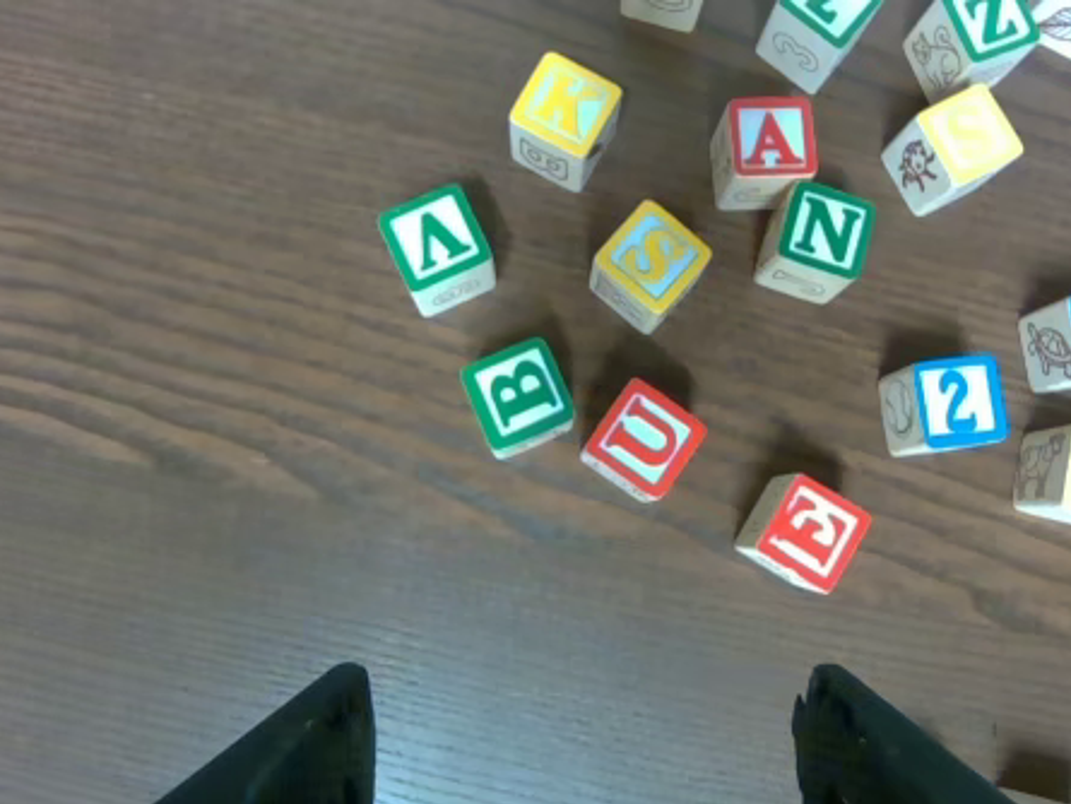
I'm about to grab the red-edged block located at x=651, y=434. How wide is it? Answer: about 3.1 centimetres
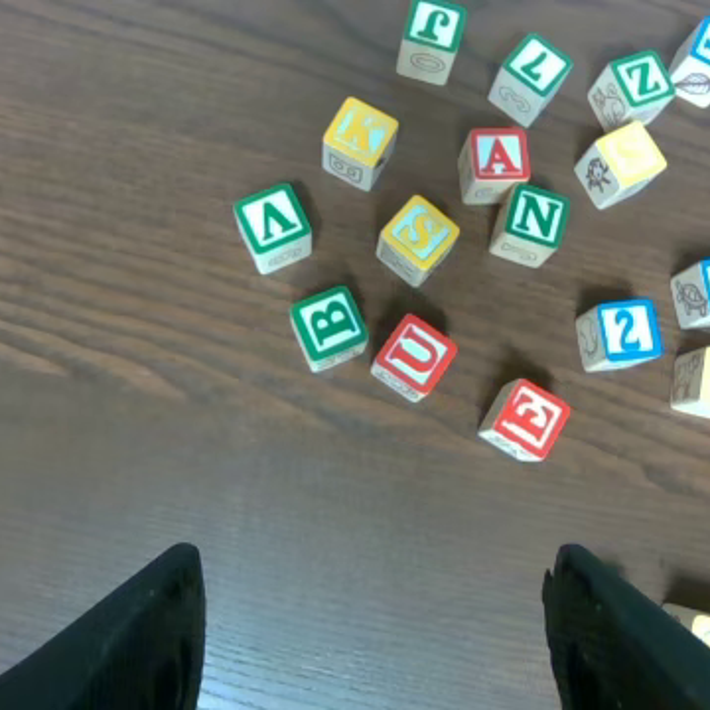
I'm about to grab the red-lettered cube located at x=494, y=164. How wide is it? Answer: about 3.7 centimetres
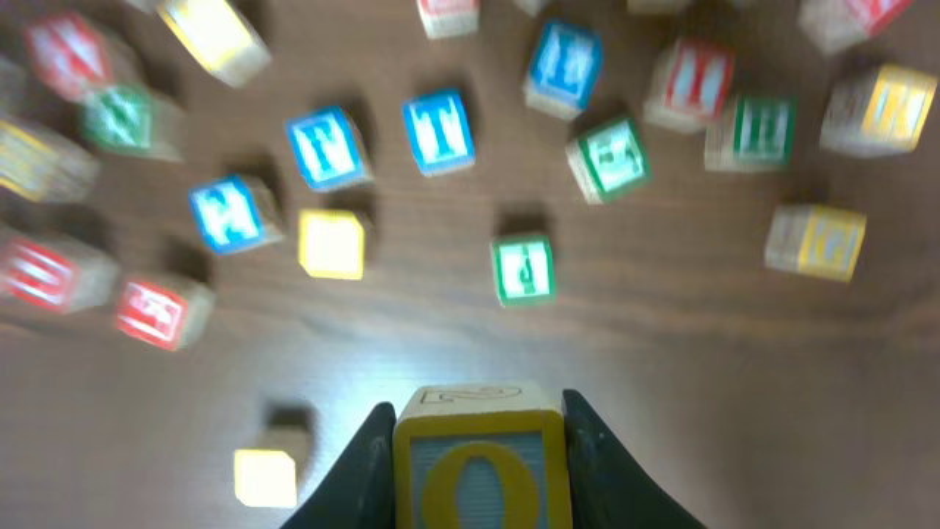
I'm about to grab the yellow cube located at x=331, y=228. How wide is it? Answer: about 3.4 centimetres
